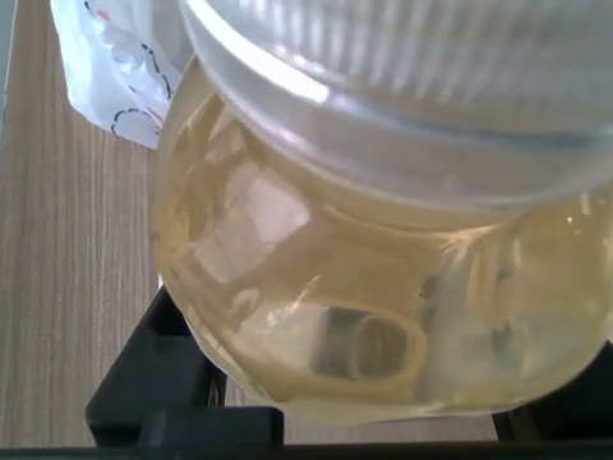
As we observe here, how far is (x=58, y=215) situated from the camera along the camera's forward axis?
24.6cm

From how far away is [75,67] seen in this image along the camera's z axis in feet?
0.821

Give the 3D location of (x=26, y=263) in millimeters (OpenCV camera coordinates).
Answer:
(-155, 19, 228)

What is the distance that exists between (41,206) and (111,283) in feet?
0.202

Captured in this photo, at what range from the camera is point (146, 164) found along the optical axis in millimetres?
282

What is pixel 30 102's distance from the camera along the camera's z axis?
26.6cm

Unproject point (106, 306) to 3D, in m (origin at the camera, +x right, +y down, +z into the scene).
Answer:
(-0.114, 0.043, 0.237)

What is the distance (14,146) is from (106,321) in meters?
0.122

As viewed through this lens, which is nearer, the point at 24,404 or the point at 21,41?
the point at 24,404

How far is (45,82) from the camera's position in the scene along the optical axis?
10.83 inches

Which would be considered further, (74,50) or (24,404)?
(74,50)

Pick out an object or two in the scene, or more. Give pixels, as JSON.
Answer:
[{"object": "bottle", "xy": [395, 267]}]

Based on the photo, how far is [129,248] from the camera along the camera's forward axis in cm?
25.5

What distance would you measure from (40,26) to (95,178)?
12.5 cm

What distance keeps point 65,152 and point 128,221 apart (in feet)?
0.197

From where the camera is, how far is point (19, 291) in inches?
8.73

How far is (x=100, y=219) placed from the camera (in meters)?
0.255

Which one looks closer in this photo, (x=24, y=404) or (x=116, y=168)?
(x=24, y=404)
